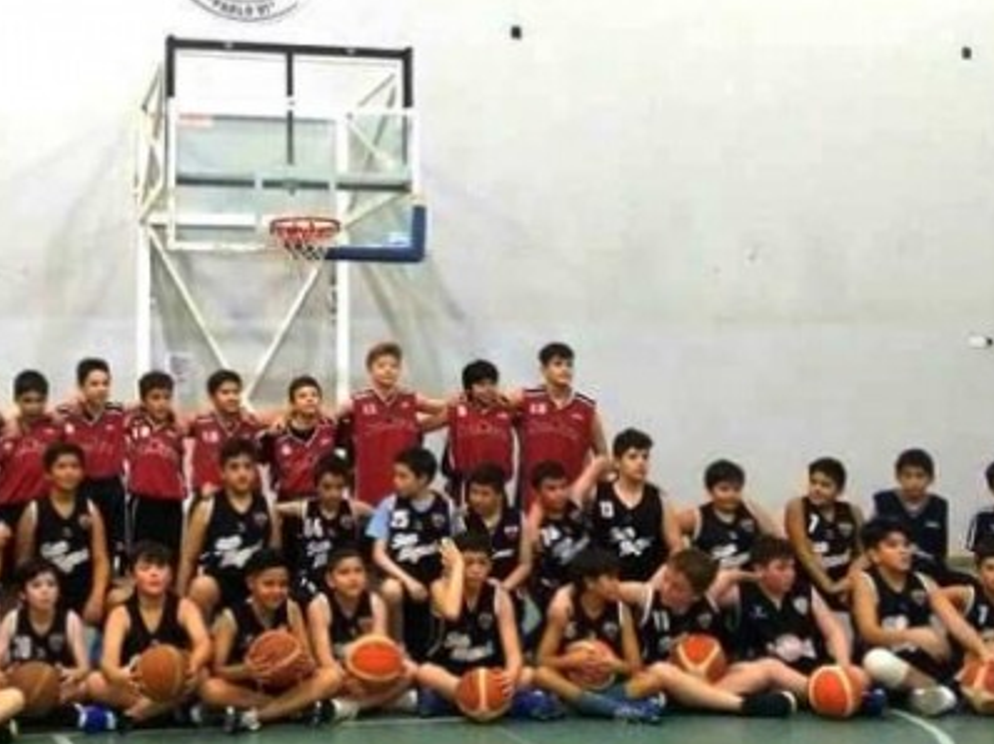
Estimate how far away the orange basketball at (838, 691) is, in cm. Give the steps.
Edge pixels: (805, 691), (870, 691)
Real span ≈ 25.1 cm
Span in the image = 870 - 805 = 65 px
Focal length ≈ 1570 px
Distance from the camera = focal length * real span / span in the image = 1570 * 25.1 / 65 = 606.3 cm
